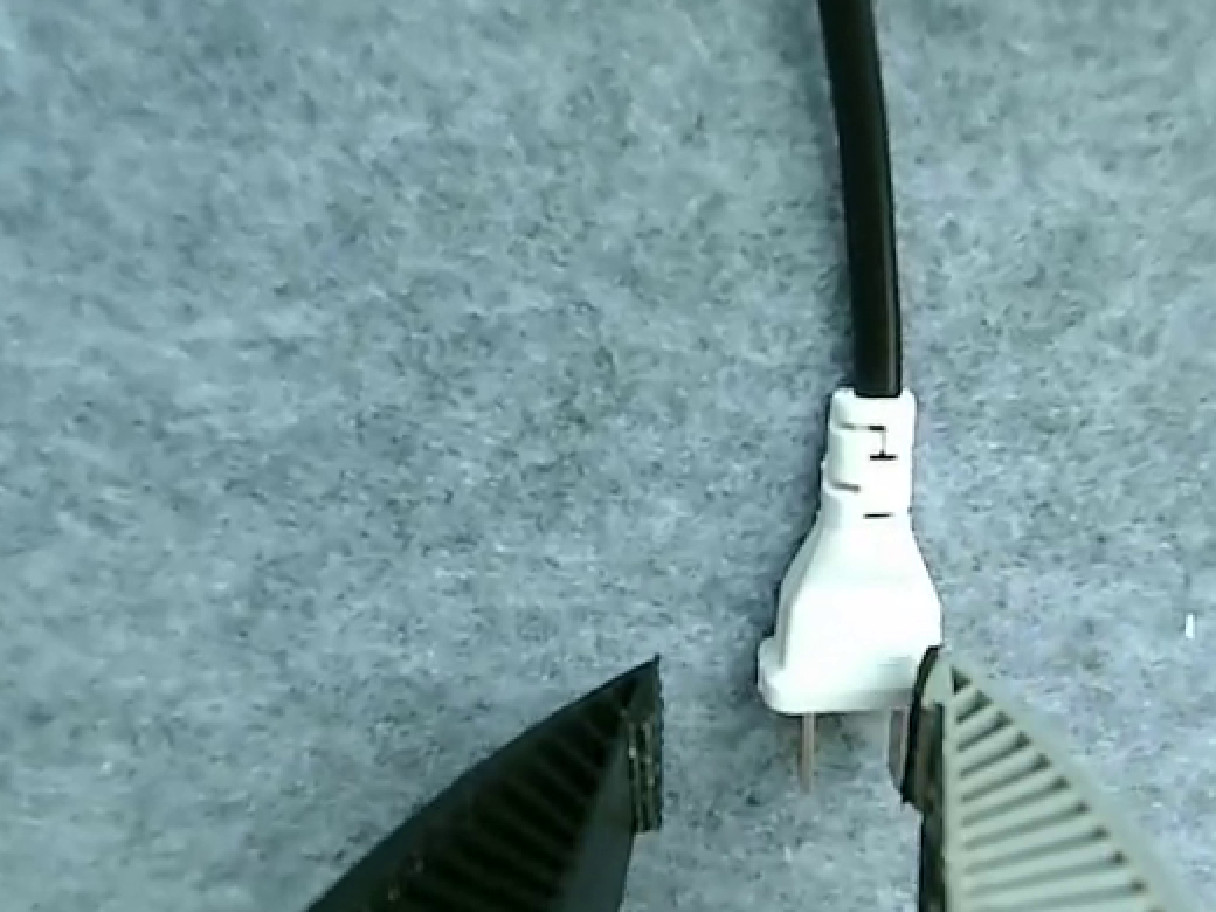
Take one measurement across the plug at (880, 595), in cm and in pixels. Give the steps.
Actual span ≈ 2.0 cm
Edges: (789, 569), (942, 613)
Span in pixels = √((942 − 789)² + (613 − 569)²) = 159 px
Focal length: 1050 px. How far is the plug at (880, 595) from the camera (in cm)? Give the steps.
Distance = focal length × actual span ÷ span in pixels = 1050 × 2.0 ÷ 159 = 13.2 cm
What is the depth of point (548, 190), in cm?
10.9
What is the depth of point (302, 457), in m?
0.121
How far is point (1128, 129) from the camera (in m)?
0.111
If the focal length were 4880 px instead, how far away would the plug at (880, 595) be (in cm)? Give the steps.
Distance = focal length × actual span ÷ span in pixels = 4880 × 2.0 ÷ 159 = 61.4 cm
